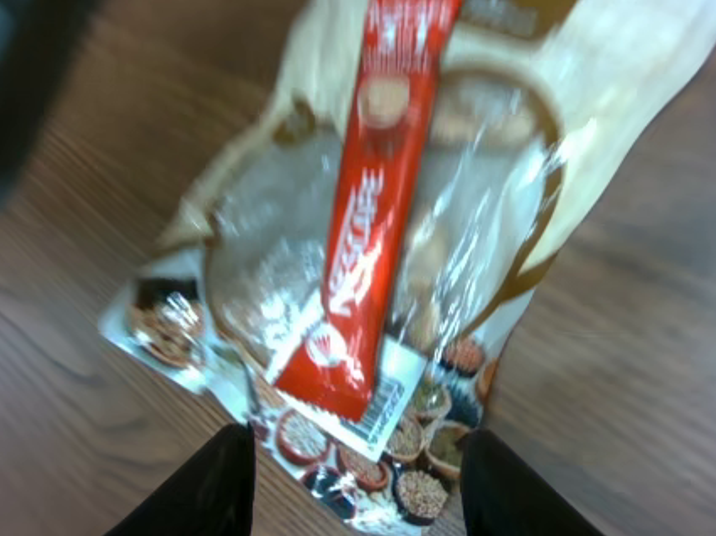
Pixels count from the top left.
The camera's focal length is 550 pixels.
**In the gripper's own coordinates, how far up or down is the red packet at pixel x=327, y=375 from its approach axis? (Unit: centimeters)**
down by 4.0 cm

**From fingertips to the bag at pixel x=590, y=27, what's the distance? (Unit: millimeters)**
about 160 mm

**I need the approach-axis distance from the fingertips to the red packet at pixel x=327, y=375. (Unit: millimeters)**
about 75 mm

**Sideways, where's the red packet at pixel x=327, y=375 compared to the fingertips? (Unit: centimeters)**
left by 1.2 cm

